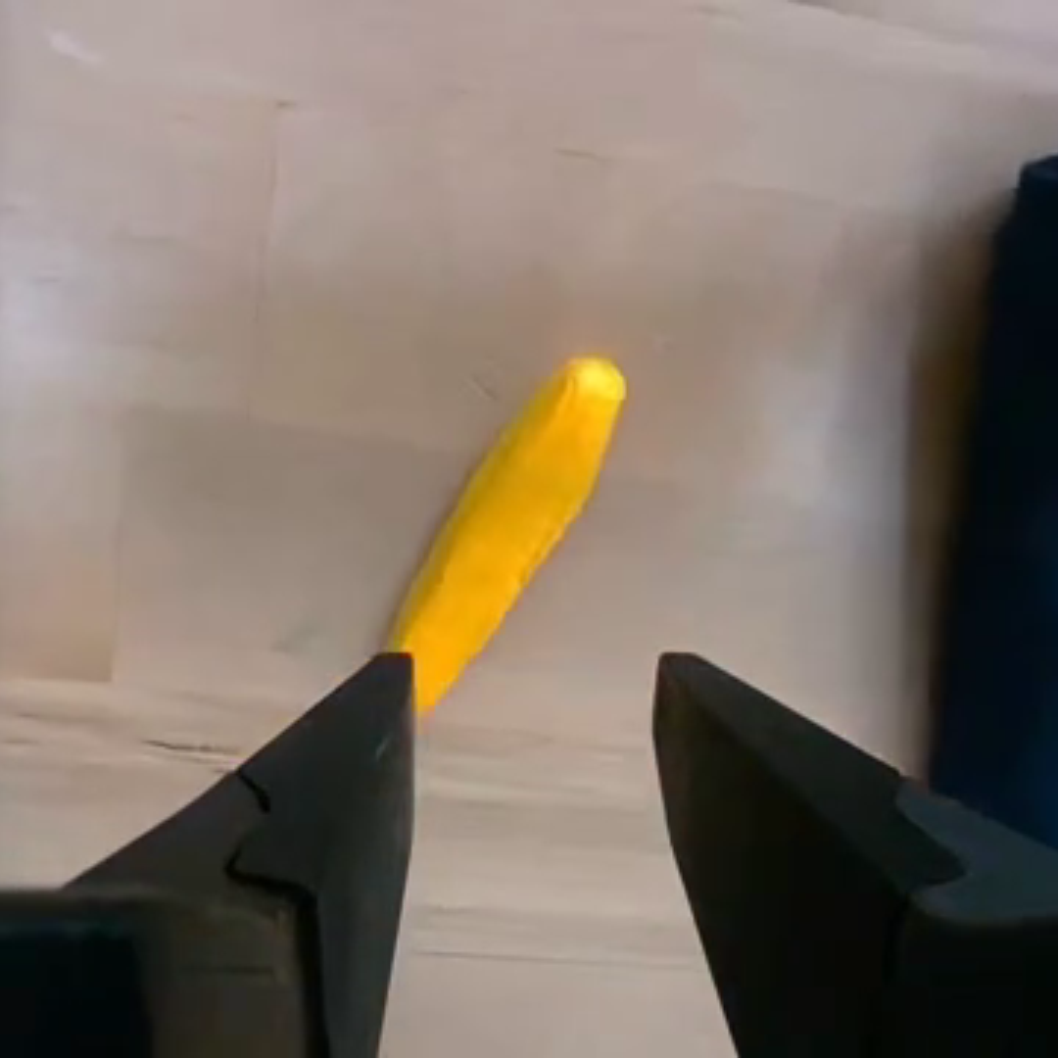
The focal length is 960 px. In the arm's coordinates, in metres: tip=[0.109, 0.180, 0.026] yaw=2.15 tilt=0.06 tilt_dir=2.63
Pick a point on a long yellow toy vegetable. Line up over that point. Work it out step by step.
Long yellow toy vegetable: pixel (533, 480)
Where the gripper would land: (518, 588)
Error right in the image ≈ 0.001 m
Error up in the image ≈ 0.017 m
Image right, in the arm's axes = (cos(yaw), sin(yaw)) = (cos(2.15), sin(2.15)) = (-0.547, 0.837)
Image up, in the arm's axes = (-sin(yaw), cos(yaw)) = (-0.837, -0.547)
Move = error right · image right + error up · image up = 0.001 · (-0.547, 0.837) + 0.017 · (-0.837, -0.547) = (-0.015, -0.008) m
Goal = tip + move = (0.109, 0.180) + (-0.015, -0.008) = (0.094, 0.172) m
Distance to move = √((-0.015)² + (-0.008)²) = 0.017 m
Lined up before the move (within 0.02 m)? 0.017 < 0.02, so yes
